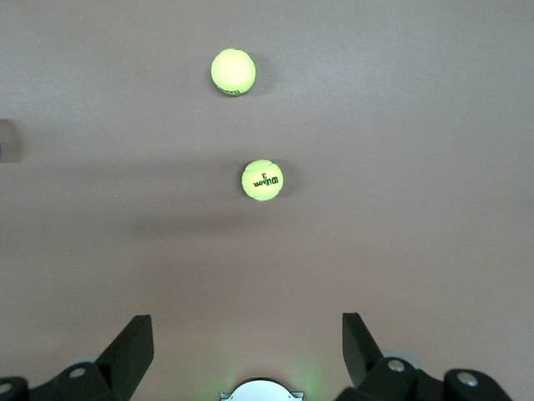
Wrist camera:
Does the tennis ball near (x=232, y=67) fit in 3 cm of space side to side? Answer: Nope
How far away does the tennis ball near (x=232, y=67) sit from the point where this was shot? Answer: 48.0 cm
